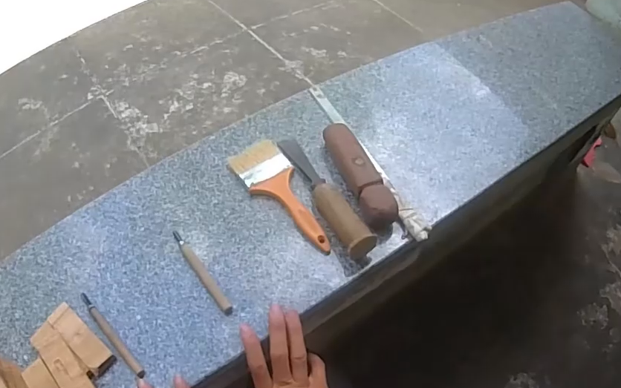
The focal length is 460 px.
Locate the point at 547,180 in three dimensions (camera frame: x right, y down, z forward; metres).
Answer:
(0.784, -0.072, 1.386)

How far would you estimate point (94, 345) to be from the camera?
0.44 meters

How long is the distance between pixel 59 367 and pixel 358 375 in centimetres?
77.1

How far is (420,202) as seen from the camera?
22.99 inches

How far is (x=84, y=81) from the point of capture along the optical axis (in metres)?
2.06

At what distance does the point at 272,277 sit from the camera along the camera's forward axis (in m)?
0.51

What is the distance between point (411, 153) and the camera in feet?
2.08

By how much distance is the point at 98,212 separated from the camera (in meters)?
0.56

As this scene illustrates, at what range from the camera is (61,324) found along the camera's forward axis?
452 millimetres

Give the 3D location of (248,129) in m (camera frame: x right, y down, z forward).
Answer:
(-0.088, -0.094, 0.653)

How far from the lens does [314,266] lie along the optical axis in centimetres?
52.4

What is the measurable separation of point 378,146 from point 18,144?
180.7 centimetres

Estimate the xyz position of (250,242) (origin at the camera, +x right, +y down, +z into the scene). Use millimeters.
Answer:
(-71, 57, 543)

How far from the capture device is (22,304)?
1.562ft
